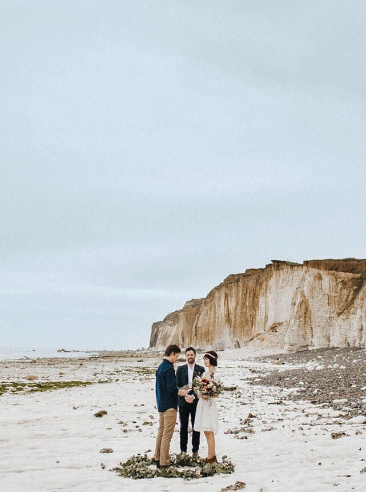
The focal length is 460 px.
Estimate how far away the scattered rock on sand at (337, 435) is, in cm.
824.6
